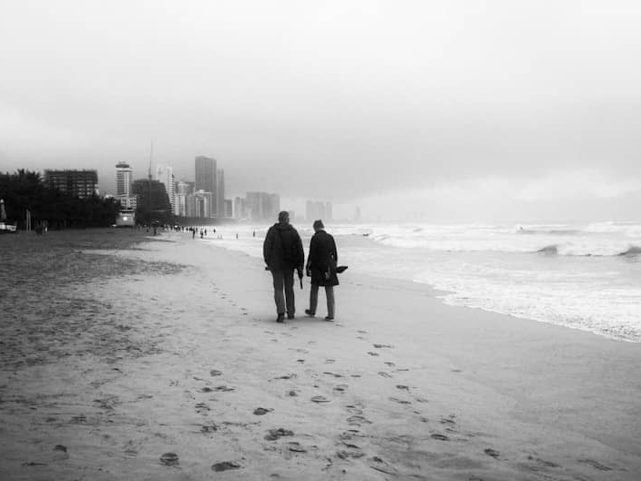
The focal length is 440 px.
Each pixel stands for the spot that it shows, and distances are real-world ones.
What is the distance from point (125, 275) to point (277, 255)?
1021 cm

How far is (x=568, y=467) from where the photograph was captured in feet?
12.3

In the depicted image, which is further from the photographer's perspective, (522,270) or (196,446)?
(522,270)

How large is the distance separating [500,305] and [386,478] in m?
10.2

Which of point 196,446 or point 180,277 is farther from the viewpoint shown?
point 180,277

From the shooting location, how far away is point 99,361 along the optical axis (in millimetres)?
6189

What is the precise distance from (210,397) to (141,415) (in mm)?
795

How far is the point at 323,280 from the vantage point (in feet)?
32.1

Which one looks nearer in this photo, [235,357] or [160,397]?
[160,397]

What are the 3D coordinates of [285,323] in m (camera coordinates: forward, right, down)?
(9.54, -0.76, 1.83)

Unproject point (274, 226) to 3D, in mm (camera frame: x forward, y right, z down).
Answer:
(9334, -979, -298)

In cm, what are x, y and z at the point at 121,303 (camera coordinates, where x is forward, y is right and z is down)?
(1092, -495, 158)

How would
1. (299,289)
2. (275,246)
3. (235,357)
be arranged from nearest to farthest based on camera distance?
1. (235,357)
2. (275,246)
3. (299,289)

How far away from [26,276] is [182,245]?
3169 cm

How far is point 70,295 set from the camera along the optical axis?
38.7 ft

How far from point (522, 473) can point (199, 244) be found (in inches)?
1971

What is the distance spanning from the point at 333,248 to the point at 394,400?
5235mm

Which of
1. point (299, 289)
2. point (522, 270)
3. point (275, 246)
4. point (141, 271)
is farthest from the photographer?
point (522, 270)

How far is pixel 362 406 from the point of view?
192 inches

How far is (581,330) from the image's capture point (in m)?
9.36

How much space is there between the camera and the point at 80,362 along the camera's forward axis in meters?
6.10

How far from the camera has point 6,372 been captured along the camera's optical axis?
18.2ft

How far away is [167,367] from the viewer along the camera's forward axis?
237 inches
